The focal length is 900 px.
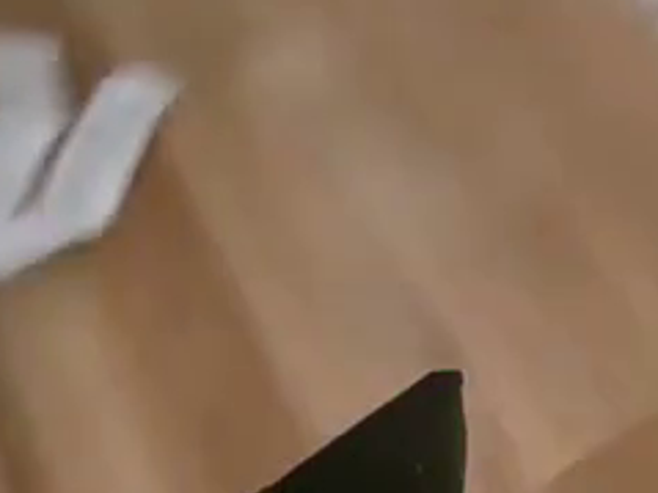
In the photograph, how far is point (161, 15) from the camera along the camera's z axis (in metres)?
0.317

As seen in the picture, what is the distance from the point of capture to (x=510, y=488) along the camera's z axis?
21.9cm

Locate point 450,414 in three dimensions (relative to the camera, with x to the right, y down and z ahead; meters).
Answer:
(0.013, 0.017, 0.093)

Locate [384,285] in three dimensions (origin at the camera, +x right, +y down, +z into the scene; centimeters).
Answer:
(1.6, 1.1, 25.2)

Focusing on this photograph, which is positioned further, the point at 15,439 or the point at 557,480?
the point at 15,439

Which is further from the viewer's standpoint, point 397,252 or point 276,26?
point 276,26

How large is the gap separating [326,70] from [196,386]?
0.332ft

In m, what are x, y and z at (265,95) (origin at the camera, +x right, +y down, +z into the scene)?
(-0.018, -0.047, 0.290)

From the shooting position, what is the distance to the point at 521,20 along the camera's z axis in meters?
0.262

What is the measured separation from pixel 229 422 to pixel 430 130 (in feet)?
0.323

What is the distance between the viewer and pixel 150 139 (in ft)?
0.987

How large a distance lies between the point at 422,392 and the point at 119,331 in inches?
7.69

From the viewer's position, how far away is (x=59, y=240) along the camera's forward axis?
11.65 inches

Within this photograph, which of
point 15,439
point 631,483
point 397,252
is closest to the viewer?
point 631,483

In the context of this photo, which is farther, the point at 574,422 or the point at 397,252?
the point at 397,252

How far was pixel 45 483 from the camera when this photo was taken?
0.896ft

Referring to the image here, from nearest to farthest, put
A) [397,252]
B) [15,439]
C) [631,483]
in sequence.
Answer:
[631,483] → [397,252] → [15,439]

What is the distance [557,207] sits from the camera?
9.37 inches

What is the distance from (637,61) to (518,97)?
0.035 meters

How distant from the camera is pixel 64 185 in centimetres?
30.2

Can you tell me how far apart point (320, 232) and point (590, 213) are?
0.078 meters

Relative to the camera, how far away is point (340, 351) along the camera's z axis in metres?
0.250
